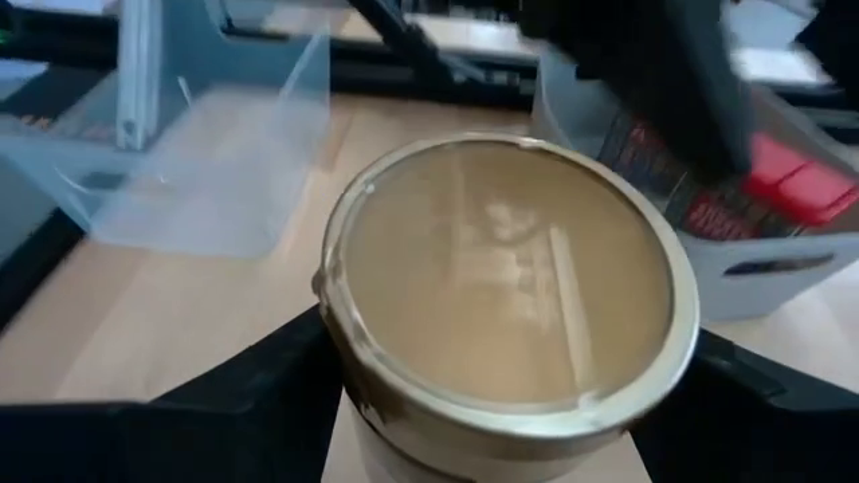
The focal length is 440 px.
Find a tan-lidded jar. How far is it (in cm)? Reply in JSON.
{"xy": [505, 289], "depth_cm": 7.2}
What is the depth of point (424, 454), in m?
0.07
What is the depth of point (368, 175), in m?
0.08
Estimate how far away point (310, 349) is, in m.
0.08
